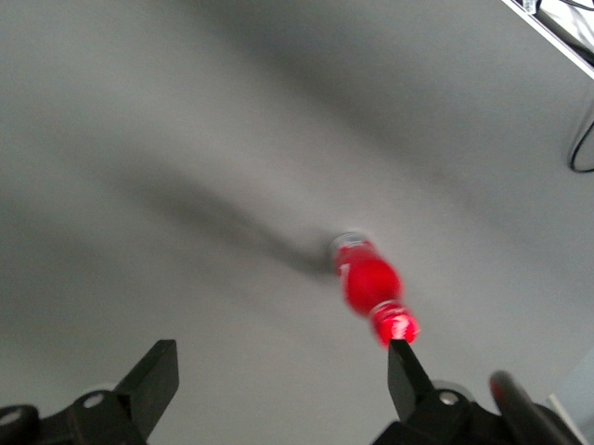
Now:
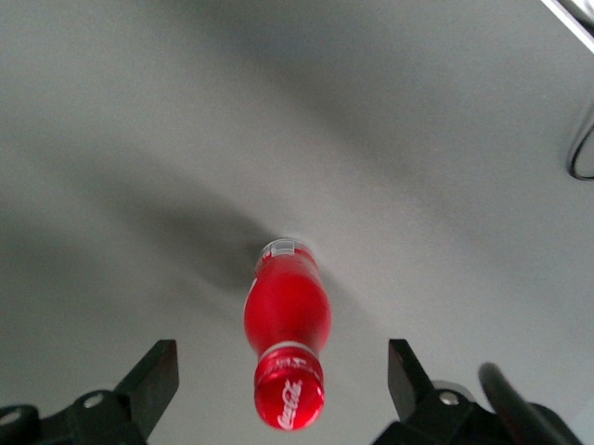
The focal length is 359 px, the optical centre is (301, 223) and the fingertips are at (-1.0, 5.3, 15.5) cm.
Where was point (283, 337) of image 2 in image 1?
[379, 299]
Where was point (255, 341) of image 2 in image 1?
[361, 307]
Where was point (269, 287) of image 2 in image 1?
[359, 270]
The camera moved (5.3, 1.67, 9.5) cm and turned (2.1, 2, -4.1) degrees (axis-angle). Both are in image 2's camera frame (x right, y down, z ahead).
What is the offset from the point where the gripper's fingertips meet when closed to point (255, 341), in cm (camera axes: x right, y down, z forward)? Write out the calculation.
Same point in image 1: (361, 307)
Lens distortion: small
With the camera's turn undone = (361, 307) rotated by (-2.1, -2, 4.1) degrees = (342, 324)
Disparity in x = 342 - 255 = 87 px
Pixels from centre = 342 - 301 = 41 px
Depth = (focal length * move right - pixels from centre * move ahead) / disparity = (359 * 5.3 - 41 * 9.5) / 87 = (1902.7 - 389.5) / 87 = 1513.2 / 87 = 17.4 cm
Right of the camera = (x - centre x) * depth / focal length = (255 - 301) * 17.4 / 359 = -2.2 cm
Down from the camera = (y - centre y) * depth / focal length = (341 - 223) * 17.4 / 359 = 5.7 cm
From the fingertips = (right, down, depth) - fingertips = (-2.2, 5.7, 17.4) - (-1.0, 5.3, 15.5) = (-1.2, 0.4, 1.9) cm
Would closing now pinch that exact spot? no
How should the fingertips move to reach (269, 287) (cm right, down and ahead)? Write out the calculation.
Same point in image 1: (359, 270)
Lens distortion: small
With the camera's turn undone = (359, 270) rotated by (-2.1, -2, 4.1) degrees = (343, 287)
Disparity in x = 343 - 269 = 74 px
Pixels from centre = 343 - 301 = 42 px
Depth = (focal length * move right - pixels from centre * move ahead) / disparity = (359 * 5.3 - 42 * 9.5) / 74 = (1902.7 - 399) / 74 = 1503.7 / 74 = 20.3 cm
Right of the camera = (x - centre x) * depth / focal length = (269 - 301) * 20.3 / 359 = -1.8 cm
Down from the camera = (y - centre y) * depth / focal length = (287 - 223) * 20.3 / 359 = 3.6 cm
From the fingertips = (right, down, depth) - fingertips = (-1.8, 3.6, 20.3) - (-1.0, 5.3, 15.5) = (-0.8, -1.7, 4.8) cm
Would closing now pinch that exact spot? no
